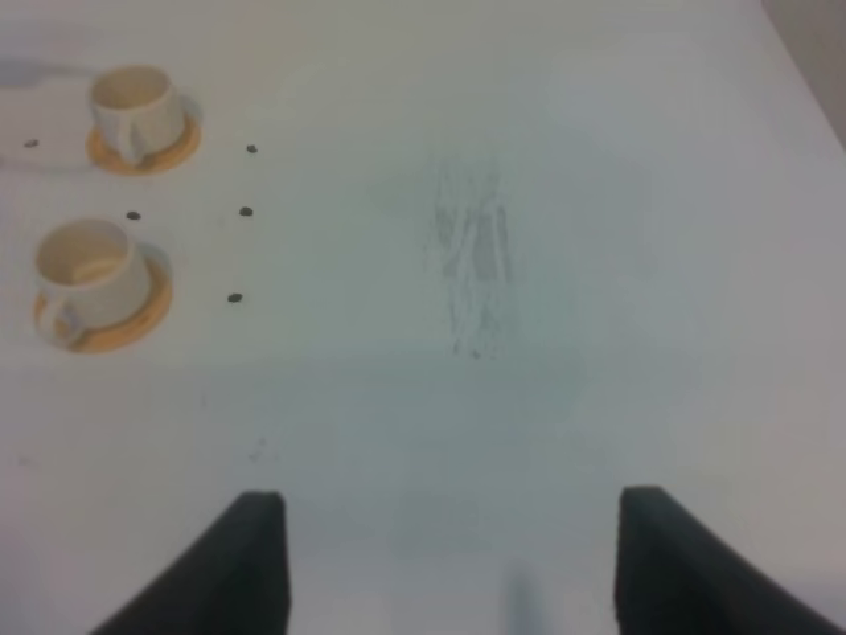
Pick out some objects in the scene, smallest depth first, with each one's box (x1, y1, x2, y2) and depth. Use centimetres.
- white ceramic cup: [36, 220, 151, 348], 44.6 cm
- round wooden coaster: [34, 258, 172, 353], 44.8 cm
- white ceramic cup: [90, 66, 185, 165], 50.1 cm
- round wooden coaster: [86, 115, 201, 176], 53.5 cm

